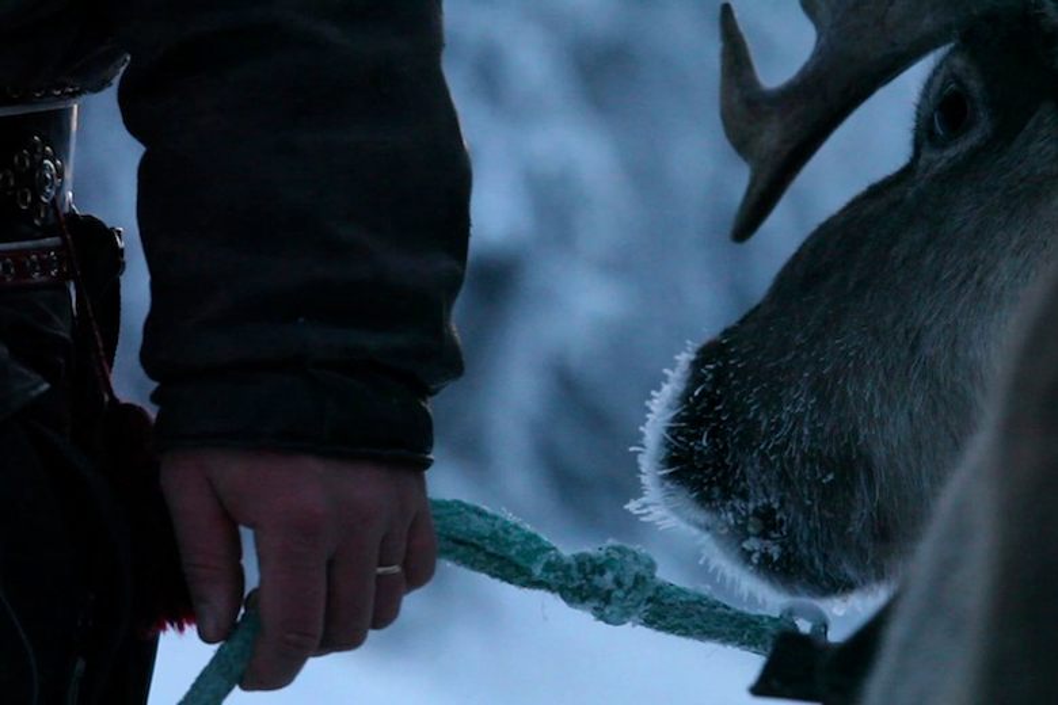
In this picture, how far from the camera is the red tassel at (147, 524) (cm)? roughly 94.5 centimetres
